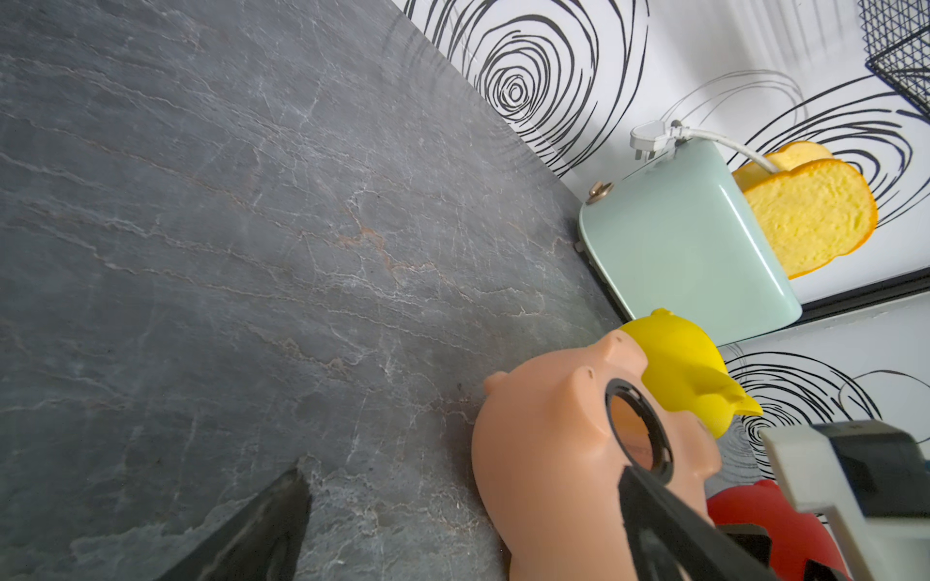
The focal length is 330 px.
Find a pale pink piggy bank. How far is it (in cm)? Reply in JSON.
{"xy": [573, 420], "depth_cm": 13.3}
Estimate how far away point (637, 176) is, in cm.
38.0
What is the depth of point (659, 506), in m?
0.076
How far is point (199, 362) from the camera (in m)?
0.128
